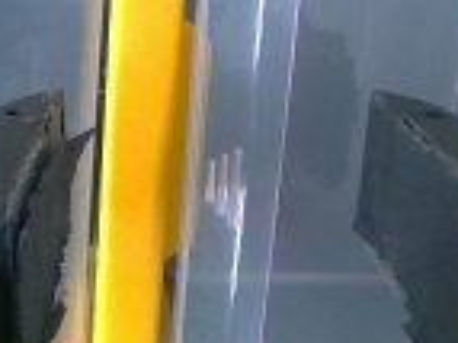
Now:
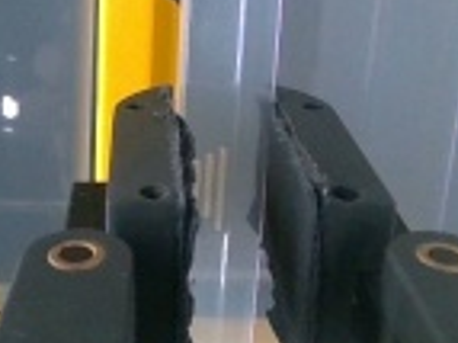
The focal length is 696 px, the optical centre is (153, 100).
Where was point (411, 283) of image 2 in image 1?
on the gripper
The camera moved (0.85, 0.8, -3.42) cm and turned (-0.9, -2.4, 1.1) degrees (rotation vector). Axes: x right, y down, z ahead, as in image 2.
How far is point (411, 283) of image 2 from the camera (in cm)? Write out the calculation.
Match in image 1: it moves with the camera, so can't triangulate
Depth ≈ 6.8 cm
